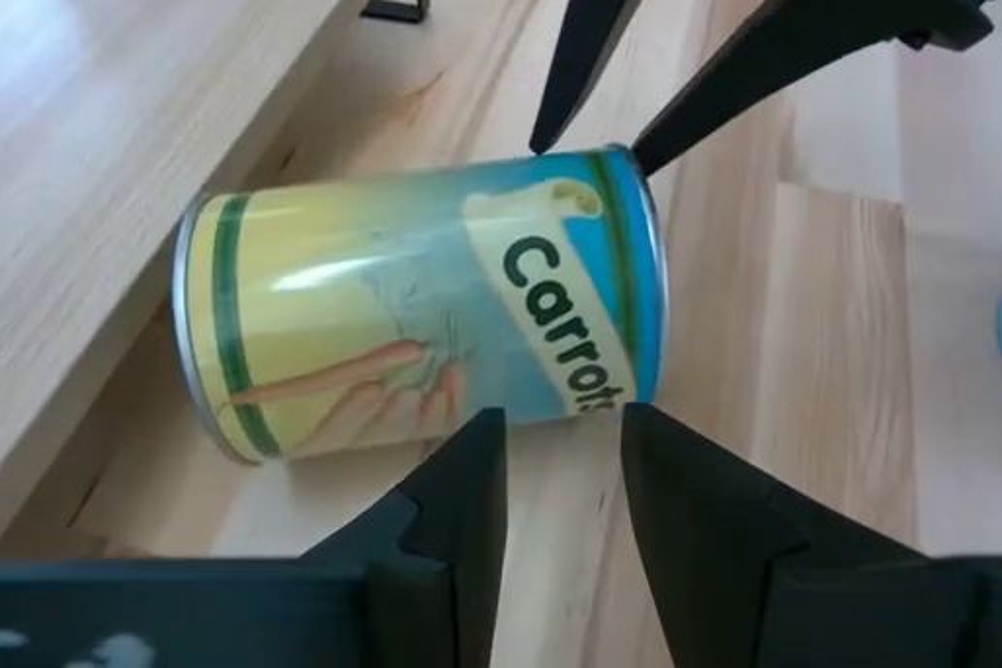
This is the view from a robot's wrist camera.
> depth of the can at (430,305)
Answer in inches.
5.0 inches
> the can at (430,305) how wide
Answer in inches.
2.3 inches
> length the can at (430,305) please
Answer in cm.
9.9 centimeters
